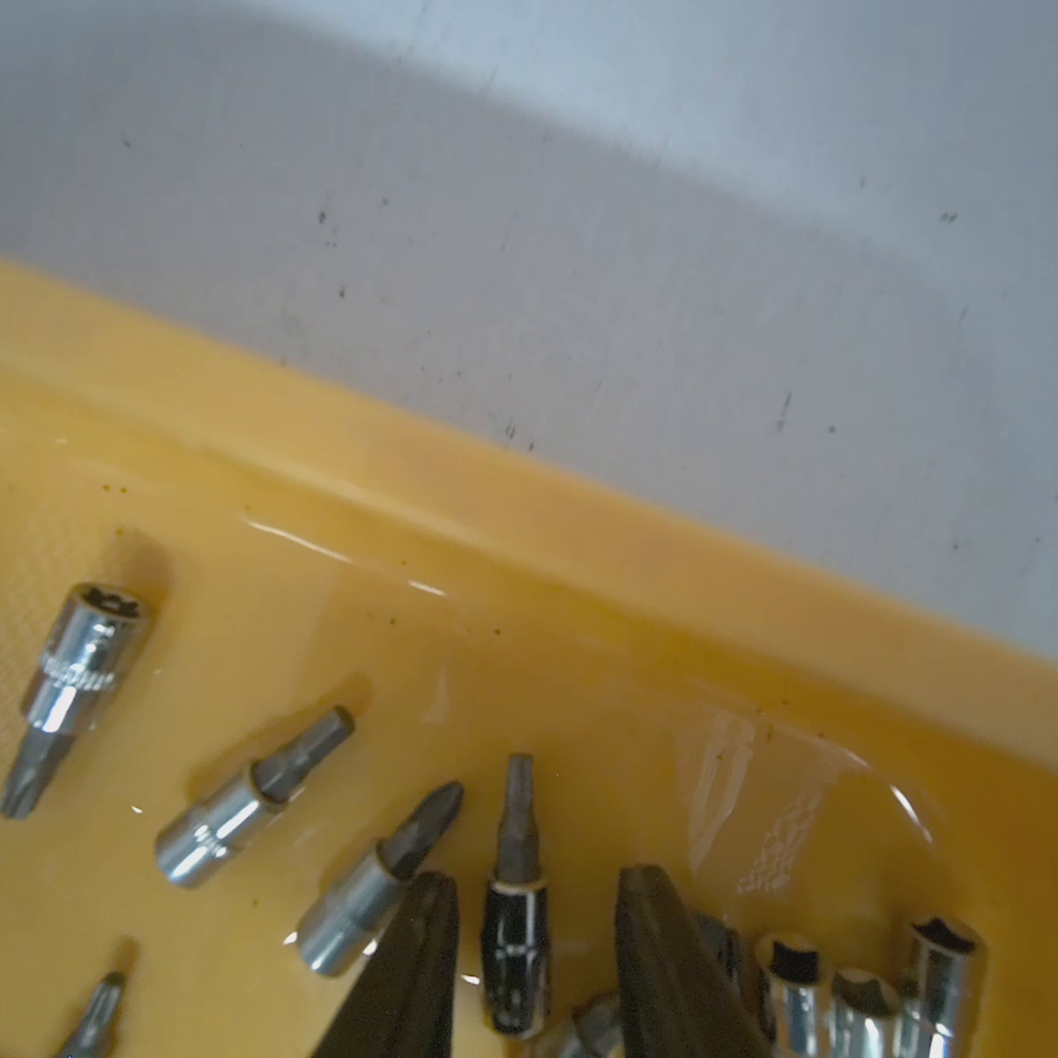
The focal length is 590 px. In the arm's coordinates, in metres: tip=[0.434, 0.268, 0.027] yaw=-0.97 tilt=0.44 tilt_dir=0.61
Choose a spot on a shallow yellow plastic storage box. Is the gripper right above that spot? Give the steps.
Shallow yellow plastic storage box: at (854, 769)
Spot straight below the gripper: (510, 874)
Gap right in the image ≈ 0.059 m
Gap up in the image ≈ 0.015 m
Image right, in the arm's axes = (cos(yaw), sin(yaw)) = (cos(-0.97), sin(-0.97)) = (0.565, -0.825)
Image up, in the arm's axes = (-sin(yaw), cos(yaw)) = (0.825, 0.565)
Move = gap right × image right + gap up × image up = 0.059 × (0.565, -0.825) + 0.015 × (0.825, 0.565) = (0.046, -0.040) m
Target = tip + move = (0.434, 0.268) + (0.046, -0.040) = (0.480, 0.228) m
Distance to move = √(0.046² + (-0.040)²) = 0.061 m
Lined up (within 0.02 m)? 0.061 ≥ 0.02, so no
